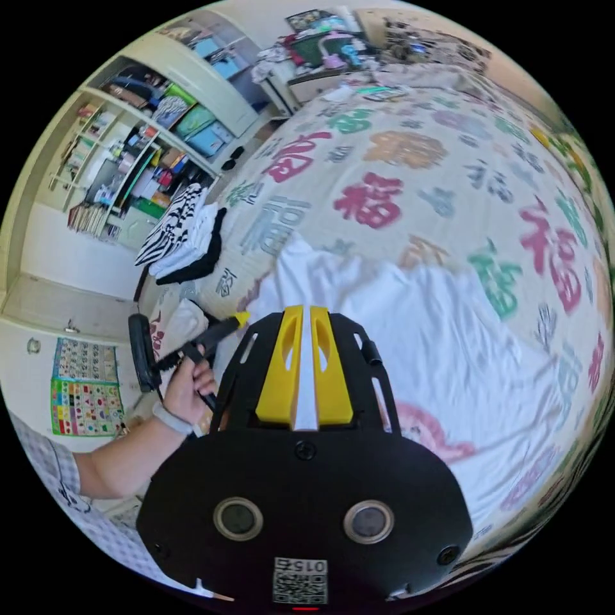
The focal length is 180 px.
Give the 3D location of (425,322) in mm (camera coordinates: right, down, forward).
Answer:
(157, 14, 209)

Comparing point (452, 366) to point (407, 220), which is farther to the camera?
point (407, 220)

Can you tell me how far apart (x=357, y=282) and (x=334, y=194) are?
0.189 meters

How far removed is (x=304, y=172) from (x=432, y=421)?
1.734 feet

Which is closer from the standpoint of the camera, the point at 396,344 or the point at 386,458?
the point at 386,458

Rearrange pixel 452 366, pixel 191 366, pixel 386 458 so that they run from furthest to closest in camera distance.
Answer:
pixel 191 366 > pixel 452 366 > pixel 386 458

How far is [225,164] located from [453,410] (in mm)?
2368

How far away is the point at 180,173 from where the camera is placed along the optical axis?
1.196m

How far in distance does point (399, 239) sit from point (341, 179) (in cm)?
18.4

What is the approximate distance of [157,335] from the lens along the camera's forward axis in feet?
1.630

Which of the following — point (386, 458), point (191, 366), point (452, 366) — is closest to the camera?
point (386, 458)

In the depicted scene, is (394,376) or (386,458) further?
(394,376)

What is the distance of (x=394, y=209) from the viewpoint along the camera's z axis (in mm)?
249

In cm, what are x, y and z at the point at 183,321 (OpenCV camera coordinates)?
(-28.5, 2.3, 36.0)

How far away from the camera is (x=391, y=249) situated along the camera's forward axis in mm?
244

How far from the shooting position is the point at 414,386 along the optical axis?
0.201 metres

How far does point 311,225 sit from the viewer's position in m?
0.313

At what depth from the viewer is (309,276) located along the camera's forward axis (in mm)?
296

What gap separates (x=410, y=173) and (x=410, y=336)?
29.7 centimetres

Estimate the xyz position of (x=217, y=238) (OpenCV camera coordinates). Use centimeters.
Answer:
(-22.9, -18.8, 40.9)

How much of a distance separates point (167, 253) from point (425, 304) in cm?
52.3

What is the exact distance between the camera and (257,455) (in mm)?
42

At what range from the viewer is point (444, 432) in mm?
167
